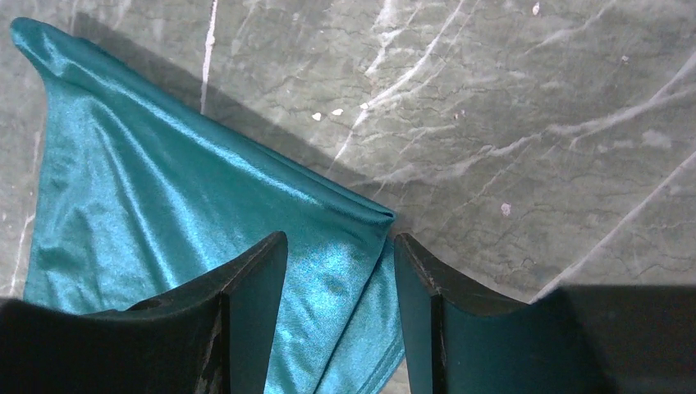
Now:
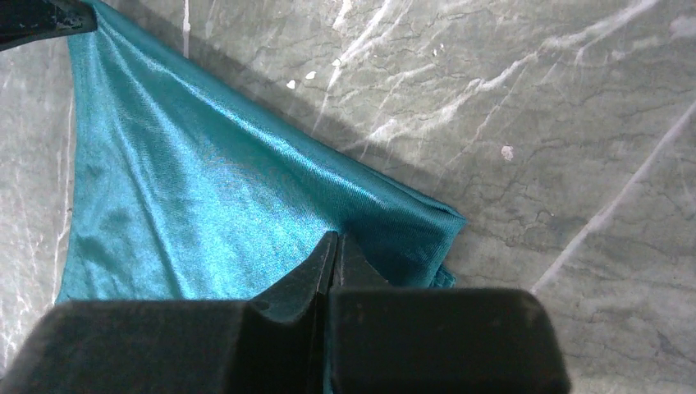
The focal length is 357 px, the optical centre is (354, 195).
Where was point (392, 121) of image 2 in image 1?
[410, 166]
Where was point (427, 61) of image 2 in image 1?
[448, 121]
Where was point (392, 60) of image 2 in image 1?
[417, 114]
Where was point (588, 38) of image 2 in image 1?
[581, 131]
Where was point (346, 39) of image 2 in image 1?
[376, 88]
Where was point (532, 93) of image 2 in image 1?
[532, 165]
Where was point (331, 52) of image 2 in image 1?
[360, 96]
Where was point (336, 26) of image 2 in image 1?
[368, 74]
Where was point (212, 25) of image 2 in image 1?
[240, 44]
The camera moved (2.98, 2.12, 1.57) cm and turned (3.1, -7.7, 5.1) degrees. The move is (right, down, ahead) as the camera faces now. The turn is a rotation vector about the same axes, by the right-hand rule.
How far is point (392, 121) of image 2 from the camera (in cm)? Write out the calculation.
Match in image 1: (410, 166)
Lens distortion: small
Without the rotation = (410, 166) rotated by (-3.1, 7.7, -5.1) degrees = (458, 178)
Parallax in x = 458 - 392 = 66 px
Pixels from centre = 458 - 354 = 104 px
Depth = (focal length * move right - pixels from centre * move ahead) / parallax = (357 * 2.98 - 104 * 1.57) / 66 = (1063.86 - 163.28) / 66 = 900.58 / 66 = 13.6 cm
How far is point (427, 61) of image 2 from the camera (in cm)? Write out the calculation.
Match in image 1: (448, 121)
Lens distortion: small
Without the rotation = (448, 121) rotated by (-3.1, 7.7, -5.1) degrees = (494, 128)
Parallax in x = 494 - 427 = 67 px
Pixels from centre = 494 - 354 = 140 px
Depth = (focal length * move right - pixels from centre * move ahead) / parallax = (357 * 2.98 - 140 * 1.57) / 67 = (1063.86 - 219.8) / 67 = 844.06 / 67 = 12.6 cm
